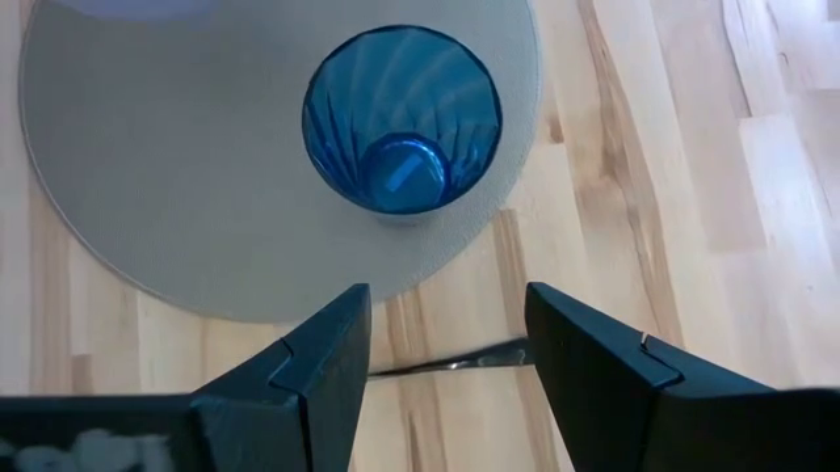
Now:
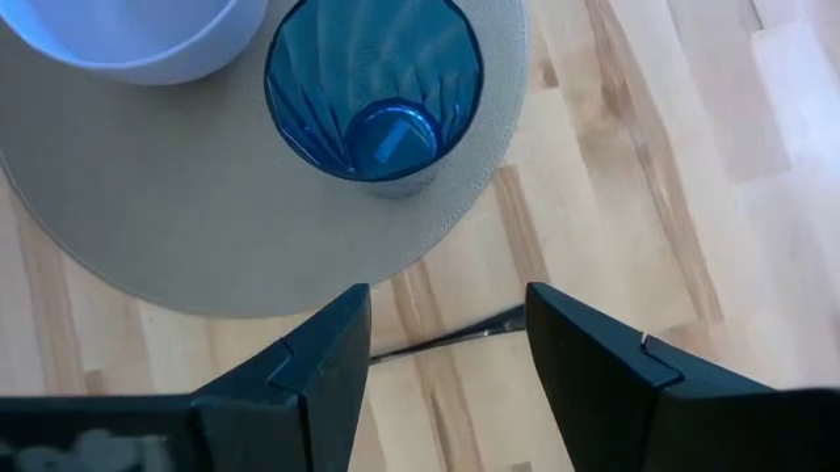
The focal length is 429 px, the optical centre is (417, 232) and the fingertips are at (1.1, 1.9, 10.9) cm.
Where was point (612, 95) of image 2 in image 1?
[610, 157]
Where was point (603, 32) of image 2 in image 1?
[609, 99]
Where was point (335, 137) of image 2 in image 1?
[351, 159]
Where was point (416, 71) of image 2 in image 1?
[436, 113]
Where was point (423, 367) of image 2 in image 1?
[405, 390]
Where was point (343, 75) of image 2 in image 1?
[368, 106]
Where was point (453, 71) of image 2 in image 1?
[471, 119]
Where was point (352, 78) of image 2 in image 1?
[376, 110]
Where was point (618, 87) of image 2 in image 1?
[617, 151]
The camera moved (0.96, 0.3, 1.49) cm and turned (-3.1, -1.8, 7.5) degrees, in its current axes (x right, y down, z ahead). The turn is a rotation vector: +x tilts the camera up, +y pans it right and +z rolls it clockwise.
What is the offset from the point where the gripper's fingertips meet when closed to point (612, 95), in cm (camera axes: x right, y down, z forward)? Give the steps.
In image 1: (610, 157)
Lens distortion: small, but there's too little parallax to triangulate reliably
Estimated depth ≈ 28.4 cm
Right of the camera ≈ 13.0 cm
Down from the camera ≈ -9.2 cm
Offset = (right, down, depth) - fingertips = (13.0, -9.2, 28.4) - (1.1, 1.9, 10.9) = (11.9, -11.1, 17.5) cm
Between the fingers? no
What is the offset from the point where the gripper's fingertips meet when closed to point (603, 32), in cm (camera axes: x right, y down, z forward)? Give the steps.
In image 1: (609, 99)
Lens distortion: small, but there's too little parallax to triangulate reliably
Estimated depth ≈ 28.8 cm
Right of the camera ≈ 12.6 cm
Down from the camera ≈ -13.6 cm
Offset = (right, down, depth) - fingertips = (12.6, -13.6, 28.8) - (1.1, 1.9, 10.9) = (11.5, -15.5, 17.9) cm
Between the fingers? no
